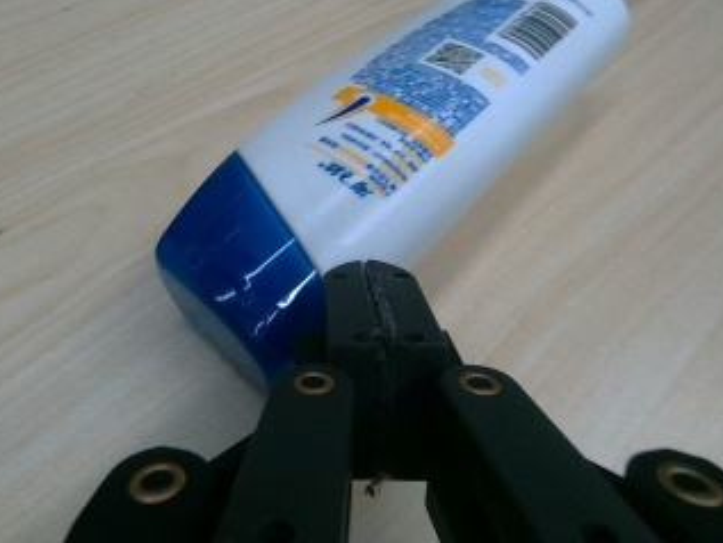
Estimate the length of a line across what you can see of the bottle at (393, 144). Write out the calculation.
Real size ≈ 5.0 cm
Edges: (333, 73), (455, 218)
Size in the image = √((455 − 333)² + (218 − 73)²) = 189 px
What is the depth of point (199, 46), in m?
0.19
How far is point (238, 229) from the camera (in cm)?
11.0
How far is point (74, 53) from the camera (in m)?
0.18
